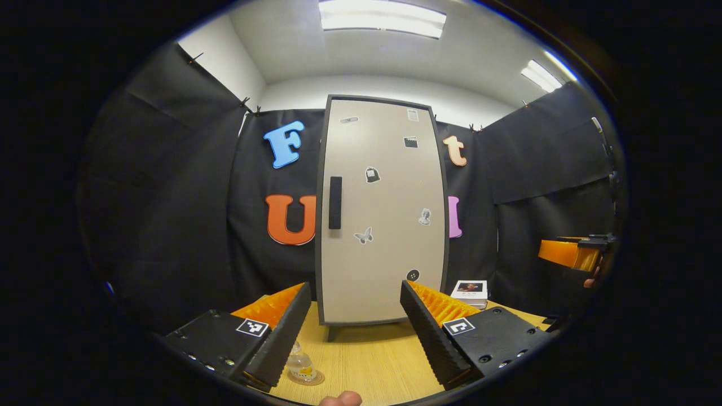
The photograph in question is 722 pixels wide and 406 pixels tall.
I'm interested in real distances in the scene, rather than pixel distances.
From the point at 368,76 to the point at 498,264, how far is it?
89.14 inches

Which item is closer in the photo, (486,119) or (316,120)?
(316,120)

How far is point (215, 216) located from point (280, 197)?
387 mm

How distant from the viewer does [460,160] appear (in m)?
1.10

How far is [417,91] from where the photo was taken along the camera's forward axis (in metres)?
1.32

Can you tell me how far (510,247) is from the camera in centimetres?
88.9

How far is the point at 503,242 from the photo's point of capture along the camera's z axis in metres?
0.93

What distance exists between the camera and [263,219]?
0.86 metres

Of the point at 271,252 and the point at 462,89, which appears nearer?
the point at 271,252

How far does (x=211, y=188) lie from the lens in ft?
2.28

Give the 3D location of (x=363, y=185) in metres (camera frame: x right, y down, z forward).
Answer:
(0.011, -0.057, 0.475)

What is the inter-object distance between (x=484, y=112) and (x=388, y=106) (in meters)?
1.69

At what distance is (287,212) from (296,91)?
1494 mm

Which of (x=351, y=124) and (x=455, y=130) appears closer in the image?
(x=351, y=124)

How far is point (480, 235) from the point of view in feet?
3.28

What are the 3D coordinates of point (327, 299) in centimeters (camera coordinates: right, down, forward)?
(-8.6, 29.1, 41.7)

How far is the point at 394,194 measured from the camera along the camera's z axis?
479mm

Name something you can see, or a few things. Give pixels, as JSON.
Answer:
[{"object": "round coaster", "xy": [319, 378]}]
